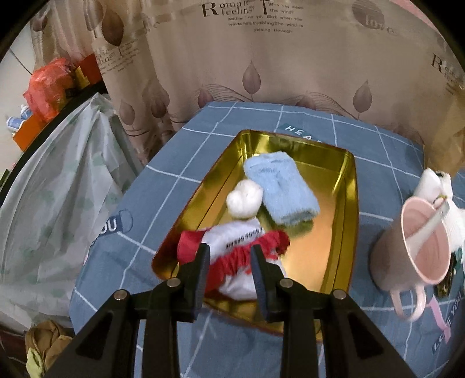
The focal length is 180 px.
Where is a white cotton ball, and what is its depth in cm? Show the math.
Position in the image: (244, 200)
Edge pixels: (229, 193), (260, 206)
Span in the image = sqrt((260 - 229)**2 + (206 - 193)**2) = 34 px
Physical span ~ 3.9 cm
Depth = focal length * physical span / span in the image = 180 * 3.9 / 34 = 20.6 cm
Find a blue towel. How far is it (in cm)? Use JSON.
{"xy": [289, 201], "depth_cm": 18.7}
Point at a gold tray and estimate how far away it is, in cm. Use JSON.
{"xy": [318, 257], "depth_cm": 17.8}
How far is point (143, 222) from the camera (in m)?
0.241
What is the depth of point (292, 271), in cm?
17.6
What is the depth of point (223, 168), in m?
0.236
